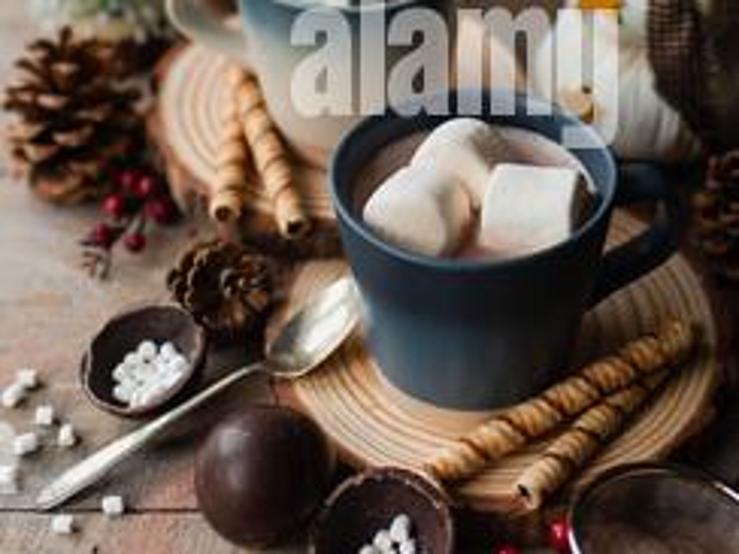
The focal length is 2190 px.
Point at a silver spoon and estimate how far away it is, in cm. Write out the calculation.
Location: (277, 364)
Endpoints: (37, 507), (358, 301)
Apparent size = sqrt((358 - 37)^2 + (507 - 301)^2) = 381 px
Real size: about 13.4 cm
Depth = focal length * real size / apparent size = 2190 * 13.4 / 381 = 77.0 cm
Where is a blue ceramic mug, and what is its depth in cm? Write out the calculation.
Location: (495, 298)
Endpoints: (371, 337), (661, 174)
Apparent size = sqrt((661 - 371)^2 + (337 - 174)^2) = 333 px
Real size: about 11.0 cm
Depth = focal length * real size / apparent size = 2190 * 11.0 / 333 = 72.3 cm
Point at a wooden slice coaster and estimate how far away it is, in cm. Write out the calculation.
Location: (431, 428)
Endpoints: (289, 404), (725, 352)
Apparent size = sqrt((725 - 289)^2 + (404 - 352)^2) = 439 px
Real size: about 15.0 cm
Depth = focal length * real size / apparent size = 2190 * 15.0 / 439 = 74.8 cm
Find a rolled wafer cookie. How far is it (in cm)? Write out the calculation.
Location: (564, 404)
Endpoints: (434, 473), (695, 328)
Apparent size = sqrt((695 - 434)^2 + (473 - 328)^2) = 299 px
Real size: about 10.0 cm
Depth = focal length * real size / apparent size = 2190 * 10.0 / 299 = 73.2 cm
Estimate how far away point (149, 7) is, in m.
0.948
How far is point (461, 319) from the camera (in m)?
0.710
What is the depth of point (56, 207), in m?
0.860
